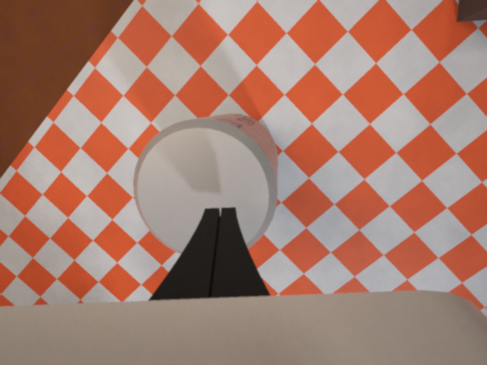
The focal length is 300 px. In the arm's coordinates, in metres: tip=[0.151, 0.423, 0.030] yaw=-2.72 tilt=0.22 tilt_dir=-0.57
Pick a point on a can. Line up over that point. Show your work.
Can: pixel (207, 177)
Spot straight below the gripper: (228, 209)
Gap right in the picture: about -0.010 m
Gap up in the picture: about 0.017 m
Picture right, in the arm's axes = (cos(yaw), sin(yaw)) = (cos(-2.72), sin(-2.72)) = (-0.912, -0.409)
Picture up, in the arm's axes = (-sin(yaw), cos(yaw)) = (0.409, -0.912)
Move = gap right * picture right + gap up * picture up = -0.010 * (-0.912, -0.409) + 0.017 * (0.409, -0.912) = (0.016, -0.011) m
Target = tip + move = (0.151, 0.423) + (0.016, -0.011) = (0.167, 0.412) m
Length of the move = sqrt(0.016^2 + (-0.011)^2) = 0.019 m
Lined up already (within 0.02 m)? 0.019 < 0.02, so yes
